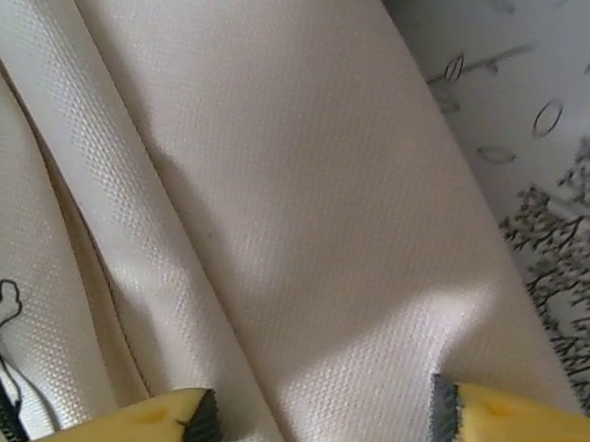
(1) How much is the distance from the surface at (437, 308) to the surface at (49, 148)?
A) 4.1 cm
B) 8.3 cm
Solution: B) 8.3 cm
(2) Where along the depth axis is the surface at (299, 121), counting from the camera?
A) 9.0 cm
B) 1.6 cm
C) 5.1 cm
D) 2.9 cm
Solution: A) 9.0 cm
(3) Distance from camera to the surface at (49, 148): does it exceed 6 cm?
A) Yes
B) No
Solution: A) Yes
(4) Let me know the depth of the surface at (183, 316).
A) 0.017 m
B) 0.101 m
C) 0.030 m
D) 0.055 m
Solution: B) 0.101 m
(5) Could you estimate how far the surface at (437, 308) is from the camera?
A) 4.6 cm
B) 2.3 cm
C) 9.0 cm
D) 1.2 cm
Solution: C) 9.0 cm
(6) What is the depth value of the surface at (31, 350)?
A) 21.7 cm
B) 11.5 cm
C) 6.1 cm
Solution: B) 11.5 cm
